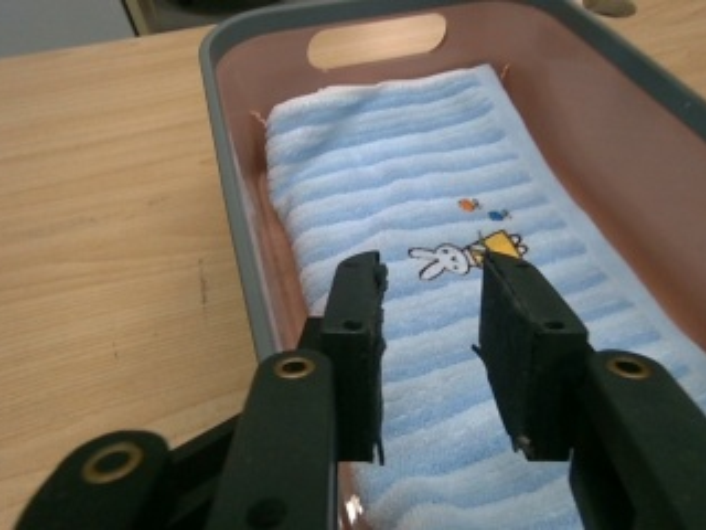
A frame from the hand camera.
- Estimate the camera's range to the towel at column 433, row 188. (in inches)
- 10.0 inches.
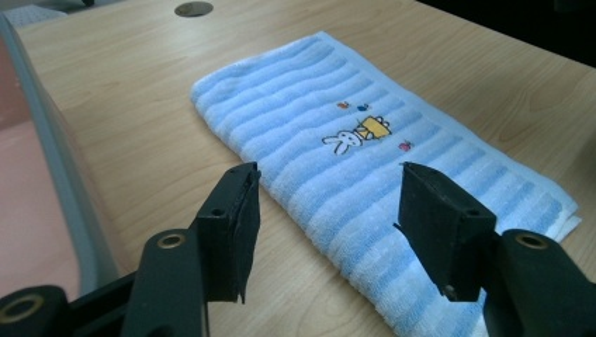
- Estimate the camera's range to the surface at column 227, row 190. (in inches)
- 3.3 inches.
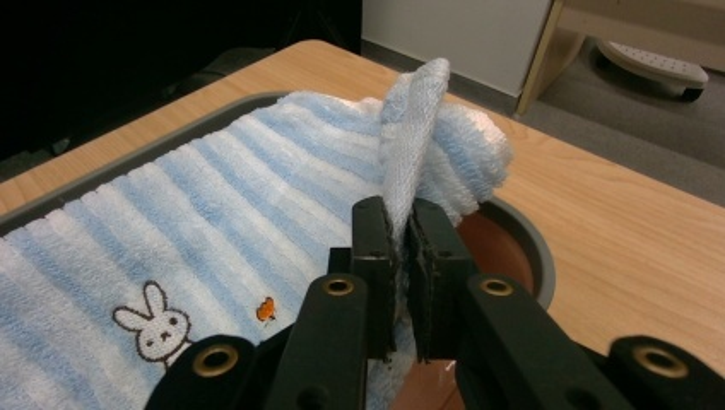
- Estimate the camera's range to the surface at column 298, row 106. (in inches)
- 7.7 inches.
